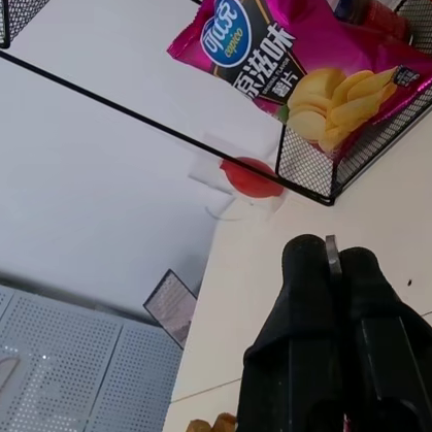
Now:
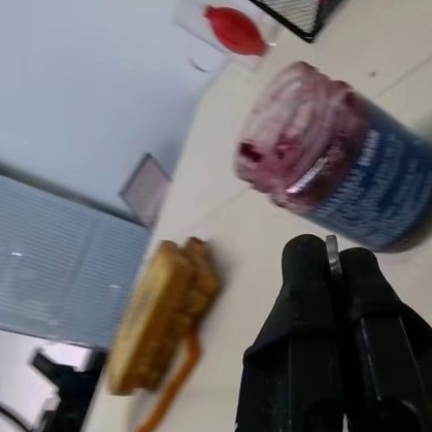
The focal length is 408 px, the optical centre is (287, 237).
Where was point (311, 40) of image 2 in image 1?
[330, 203]
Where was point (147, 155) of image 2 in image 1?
[169, 270]
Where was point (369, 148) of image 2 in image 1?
out of view
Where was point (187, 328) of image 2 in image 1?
out of view
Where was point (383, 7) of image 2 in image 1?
[405, 196]
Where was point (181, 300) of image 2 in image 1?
out of view
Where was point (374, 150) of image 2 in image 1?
out of view
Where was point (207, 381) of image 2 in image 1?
out of view
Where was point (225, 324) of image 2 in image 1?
out of view
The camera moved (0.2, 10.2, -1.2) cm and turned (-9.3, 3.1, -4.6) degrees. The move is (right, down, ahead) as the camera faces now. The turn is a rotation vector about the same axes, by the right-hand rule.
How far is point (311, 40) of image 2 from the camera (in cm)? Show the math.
Match in image 1: (330, 203)
Lens distortion: small
Corrected for the turn = (330, 203) rotated by (9.3, -3.1, 4.6) degrees = (314, 138)
Shift in y = 138 - 40 = 98 px
Pixels from centre = 138 - 237 = -99 px
Depth = (focal length * move down - pixels from centre * move ahead) / shift = (408 * 10.2 - (-99) * (-1.2)) / 98 = (4161.6 - 118.8) / 98 = 4042.8 / 98 = 41.3 cm
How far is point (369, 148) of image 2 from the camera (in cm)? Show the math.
Match in image 1: out of view, so can't triangulate
Estimated depth ~ 15.5 cm
